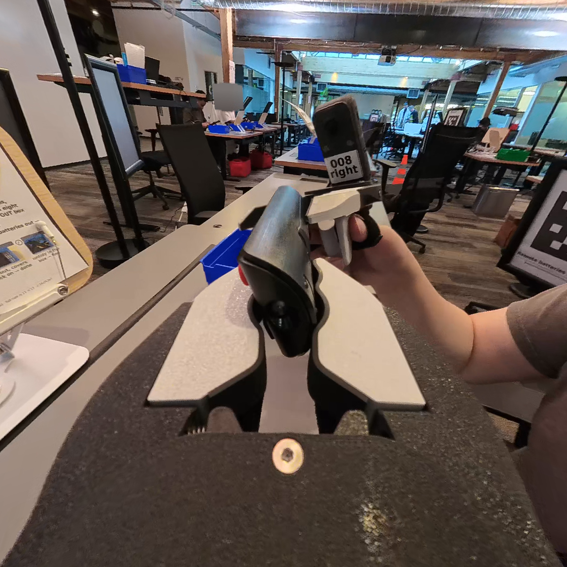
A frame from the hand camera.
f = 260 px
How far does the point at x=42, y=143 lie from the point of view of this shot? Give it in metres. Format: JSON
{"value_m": 4.063}
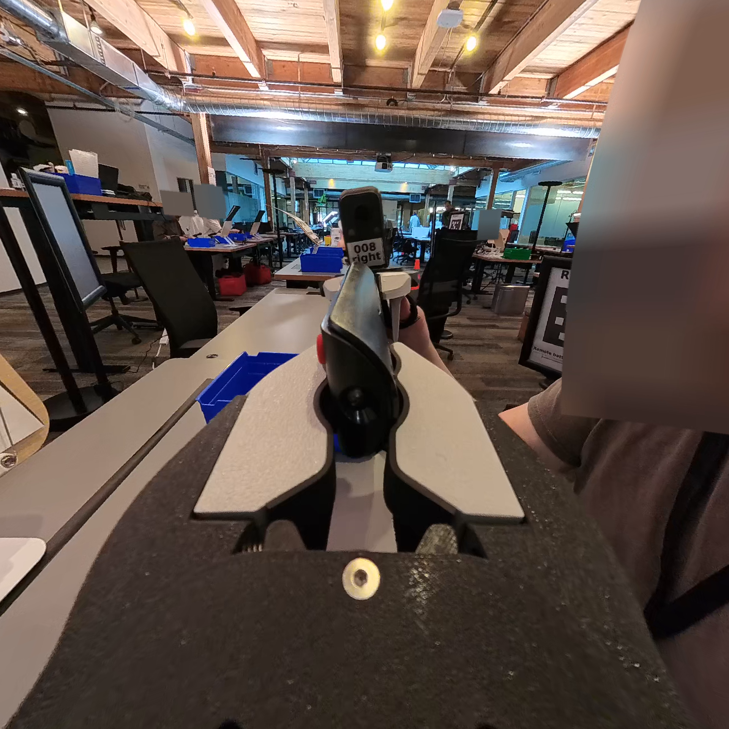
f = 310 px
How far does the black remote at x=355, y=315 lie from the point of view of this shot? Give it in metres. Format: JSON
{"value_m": 0.095}
